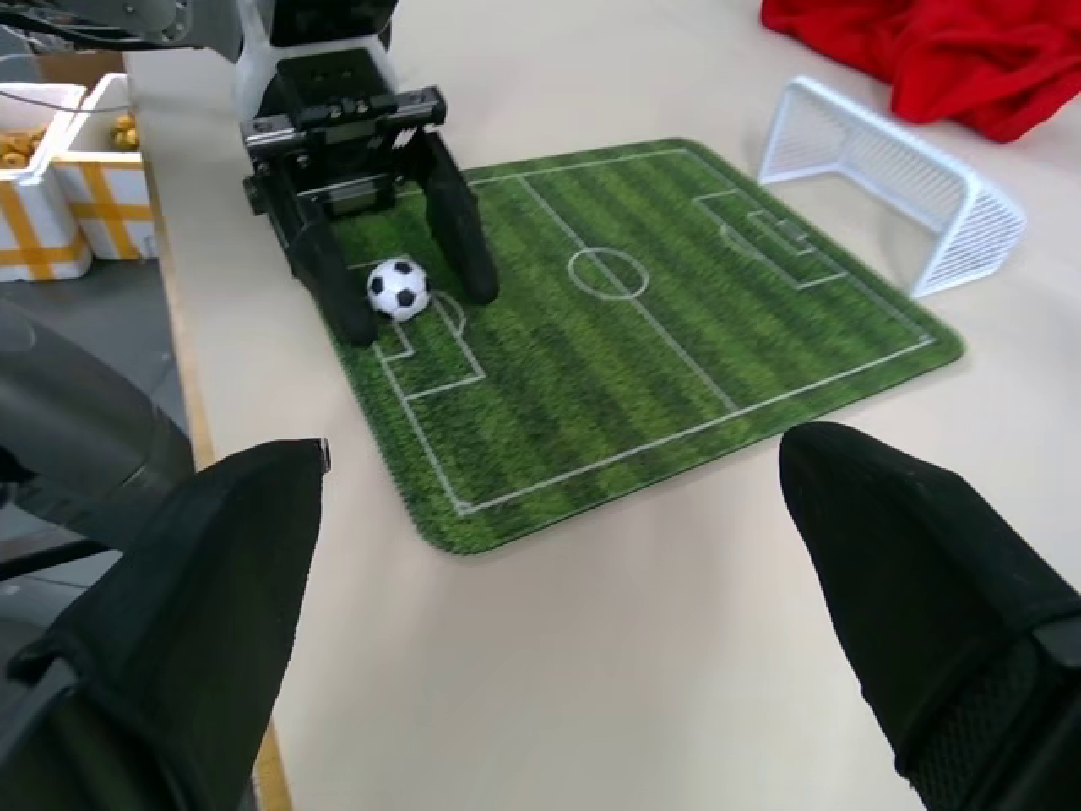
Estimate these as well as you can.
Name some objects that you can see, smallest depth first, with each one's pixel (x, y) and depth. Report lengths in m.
1. black and white ball: [399, 288]; 0.246 m
2. green soccer field mat: [657, 315]; 0.271 m
3. white toy soccer goal: [939, 283]; 0.301 m
4. red cloth: [999, 68]; 0.436 m
5. white foam box: [105, 186]; 1.282 m

